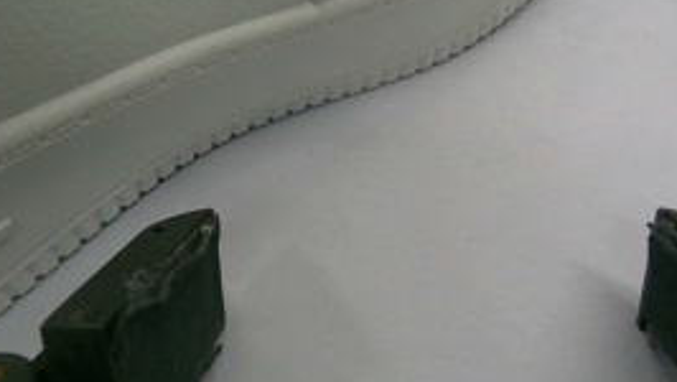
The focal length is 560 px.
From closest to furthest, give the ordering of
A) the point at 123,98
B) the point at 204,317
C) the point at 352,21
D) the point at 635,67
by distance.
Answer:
the point at 204,317 → the point at 123,98 → the point at 352,21 → the point at 635,67

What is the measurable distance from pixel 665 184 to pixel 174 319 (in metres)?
0.11

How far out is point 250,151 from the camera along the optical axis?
0.13 m

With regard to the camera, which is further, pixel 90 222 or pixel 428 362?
pixel 90 222

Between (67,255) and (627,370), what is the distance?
11.1cm

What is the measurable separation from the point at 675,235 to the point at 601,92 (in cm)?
7.1

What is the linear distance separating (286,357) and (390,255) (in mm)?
29

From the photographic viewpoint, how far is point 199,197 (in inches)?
4.94

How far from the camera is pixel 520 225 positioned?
11.5cm

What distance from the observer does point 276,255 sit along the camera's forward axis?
114 mm

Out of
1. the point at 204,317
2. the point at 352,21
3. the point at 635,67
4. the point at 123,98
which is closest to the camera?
the point at 204,317

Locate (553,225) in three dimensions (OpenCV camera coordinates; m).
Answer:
(0.046, 0.007, 0.114)

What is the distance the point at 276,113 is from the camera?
13.6 cm

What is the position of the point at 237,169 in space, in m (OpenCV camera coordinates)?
(-0.023, -0.005, 0.130)

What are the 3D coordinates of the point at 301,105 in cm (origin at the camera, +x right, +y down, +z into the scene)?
(-0.9, -2.1, 13.8)

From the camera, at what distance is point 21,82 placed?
0.295ft

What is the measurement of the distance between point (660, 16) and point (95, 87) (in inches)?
6.07

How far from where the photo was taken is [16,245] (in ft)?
0.35

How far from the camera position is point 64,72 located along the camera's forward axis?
0.309 feet

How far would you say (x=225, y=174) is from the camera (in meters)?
0.13

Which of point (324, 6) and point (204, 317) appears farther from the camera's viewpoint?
point (324, 6)

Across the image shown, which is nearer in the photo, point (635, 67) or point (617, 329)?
point (617, 329)

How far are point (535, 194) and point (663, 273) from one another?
42 mm
